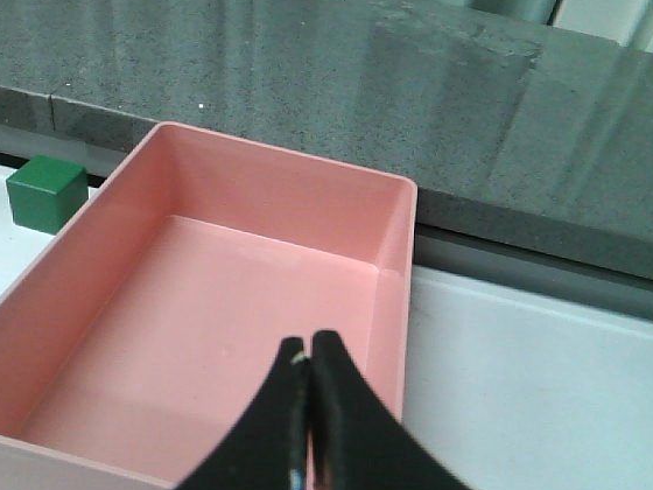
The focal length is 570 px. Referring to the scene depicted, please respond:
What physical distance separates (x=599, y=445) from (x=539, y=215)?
18.6 cm

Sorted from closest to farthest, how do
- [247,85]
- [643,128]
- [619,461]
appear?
[619,461] < [247,85] < [643,128]

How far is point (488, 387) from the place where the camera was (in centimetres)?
46.3

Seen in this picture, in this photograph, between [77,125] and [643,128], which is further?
[643,128]

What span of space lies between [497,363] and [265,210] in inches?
9.60

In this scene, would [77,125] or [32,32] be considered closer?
[77,125]

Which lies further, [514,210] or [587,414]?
[514,210]

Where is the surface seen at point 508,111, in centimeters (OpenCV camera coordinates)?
(21.2, -15.5, 66.6)

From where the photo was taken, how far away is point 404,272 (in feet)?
1.366

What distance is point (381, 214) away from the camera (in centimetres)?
51.5

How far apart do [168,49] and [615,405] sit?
22.21 inches

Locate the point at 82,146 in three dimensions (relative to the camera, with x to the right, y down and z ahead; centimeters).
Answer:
(-23.6, -9.5, 54.6)

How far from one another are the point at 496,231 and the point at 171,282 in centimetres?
29.0

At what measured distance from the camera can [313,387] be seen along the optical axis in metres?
0.093

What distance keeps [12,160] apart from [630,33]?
0.920 meters

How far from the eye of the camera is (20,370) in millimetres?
355

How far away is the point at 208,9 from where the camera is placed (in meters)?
0.764

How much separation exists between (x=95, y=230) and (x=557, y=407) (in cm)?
37.9

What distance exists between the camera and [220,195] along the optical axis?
1.747 ft

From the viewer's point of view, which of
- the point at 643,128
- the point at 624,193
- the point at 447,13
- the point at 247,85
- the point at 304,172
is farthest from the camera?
the point at 447,13

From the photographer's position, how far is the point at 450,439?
421 mm

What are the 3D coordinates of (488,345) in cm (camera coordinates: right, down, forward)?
(13.8, 8.6, 49.8)

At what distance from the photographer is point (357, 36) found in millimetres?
781
